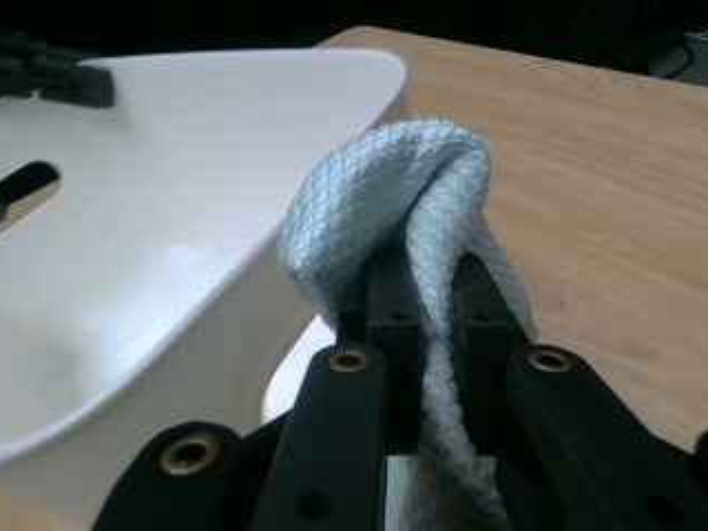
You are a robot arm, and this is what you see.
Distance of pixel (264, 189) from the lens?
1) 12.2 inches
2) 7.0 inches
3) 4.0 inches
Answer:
1) 12.2 inches
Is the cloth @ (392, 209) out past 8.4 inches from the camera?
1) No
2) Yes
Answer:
1) No
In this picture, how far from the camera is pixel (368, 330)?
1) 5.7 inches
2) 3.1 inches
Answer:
2) 3.1 inches
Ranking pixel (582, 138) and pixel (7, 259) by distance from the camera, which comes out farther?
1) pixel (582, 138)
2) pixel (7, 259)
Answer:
1) pixel (582, 138)
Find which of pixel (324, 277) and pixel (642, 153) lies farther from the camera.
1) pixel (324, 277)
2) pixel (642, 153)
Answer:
2) pixel (642, 153)
